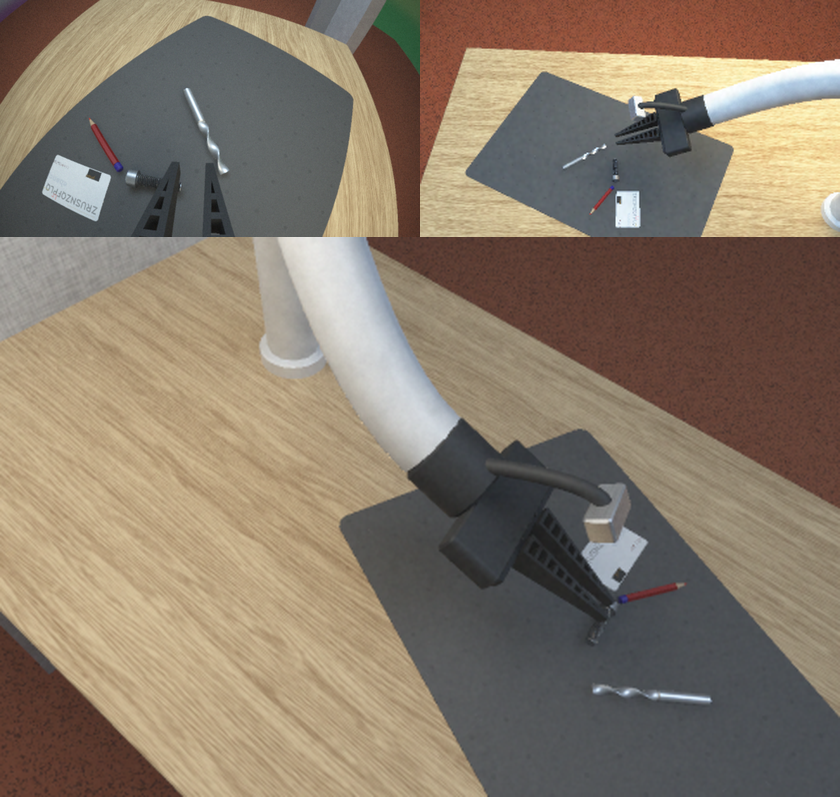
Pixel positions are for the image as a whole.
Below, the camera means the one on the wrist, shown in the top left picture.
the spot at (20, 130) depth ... 19.0 centimetres.
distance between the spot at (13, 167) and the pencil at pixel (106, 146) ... 16.5 centimetres.
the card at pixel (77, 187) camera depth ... 16.8 centimetres.
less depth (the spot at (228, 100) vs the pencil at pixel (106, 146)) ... The pencil at pixel (106, 146).
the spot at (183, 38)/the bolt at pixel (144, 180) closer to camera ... The bolt at pixel (144, 180).
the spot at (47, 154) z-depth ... 18.1 centimetres.
